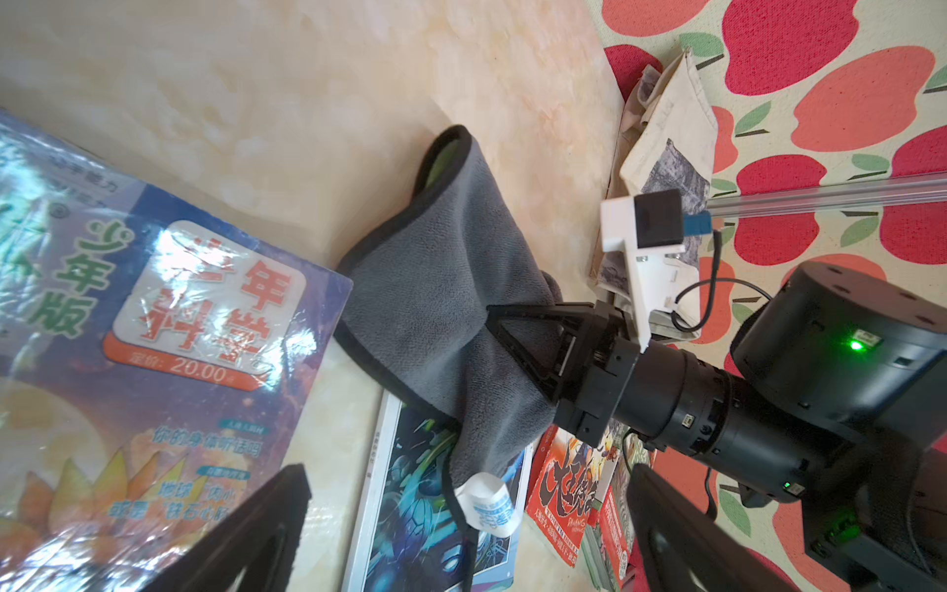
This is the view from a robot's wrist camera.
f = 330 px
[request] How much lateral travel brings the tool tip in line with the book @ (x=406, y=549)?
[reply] Left 4.1 centimetres.
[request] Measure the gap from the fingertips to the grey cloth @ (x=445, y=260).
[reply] 13.0 centimetres.
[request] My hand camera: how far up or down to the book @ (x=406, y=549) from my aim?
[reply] Down 15.7 centimetres.
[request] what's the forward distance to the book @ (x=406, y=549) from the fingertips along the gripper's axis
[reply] 6.2 centimetres.
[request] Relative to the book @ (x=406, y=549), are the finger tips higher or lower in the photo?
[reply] Higher.
